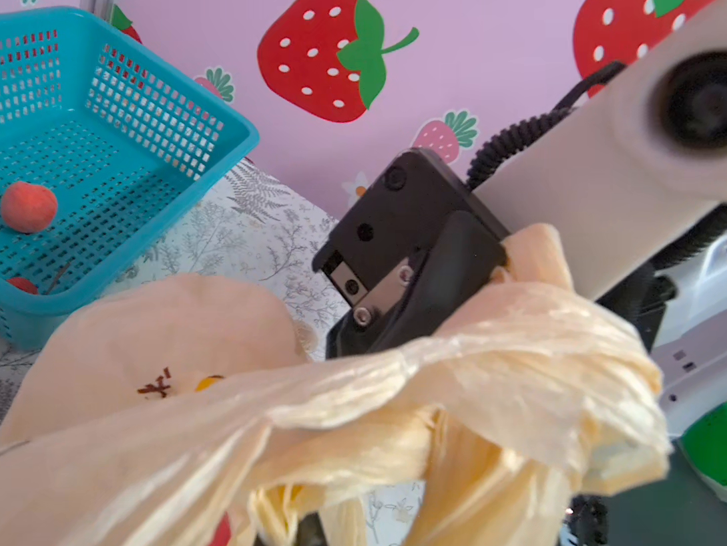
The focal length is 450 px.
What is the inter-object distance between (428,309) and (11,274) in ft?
1.266

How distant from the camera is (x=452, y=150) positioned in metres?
0.674

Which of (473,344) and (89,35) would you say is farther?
(89,35)

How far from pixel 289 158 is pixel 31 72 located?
1.218 ft

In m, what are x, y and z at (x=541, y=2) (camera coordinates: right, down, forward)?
(0.204, -0.299, 0.569)

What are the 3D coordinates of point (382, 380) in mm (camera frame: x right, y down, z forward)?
(3, 19, 85)

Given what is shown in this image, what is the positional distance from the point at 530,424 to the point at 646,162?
0.241 ft

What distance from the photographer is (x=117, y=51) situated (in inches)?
19.10

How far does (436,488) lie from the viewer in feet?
0.308

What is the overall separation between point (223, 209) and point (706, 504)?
78.5 cm

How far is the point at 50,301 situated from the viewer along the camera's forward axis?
0.243 m

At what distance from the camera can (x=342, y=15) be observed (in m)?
0.601

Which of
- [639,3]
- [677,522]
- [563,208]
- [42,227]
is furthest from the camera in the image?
[677,522]

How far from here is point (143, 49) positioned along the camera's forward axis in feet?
1.603

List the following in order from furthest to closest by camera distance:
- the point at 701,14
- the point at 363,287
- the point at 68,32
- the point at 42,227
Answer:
1. the point at 68,32
2. the point at 42,227
3. the point at 363,287
4. the point at 701,14

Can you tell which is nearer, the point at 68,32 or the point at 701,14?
the point at 701,14

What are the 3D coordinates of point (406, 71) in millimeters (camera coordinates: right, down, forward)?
(53, -257, 626)

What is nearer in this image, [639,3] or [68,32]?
[68,32]

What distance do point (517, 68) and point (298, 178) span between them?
0.341 m

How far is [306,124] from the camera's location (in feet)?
2.250

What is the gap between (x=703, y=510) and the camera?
2.348 feet

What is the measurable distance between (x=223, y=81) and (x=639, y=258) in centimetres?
66.9

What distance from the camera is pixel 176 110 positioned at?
1.663ft
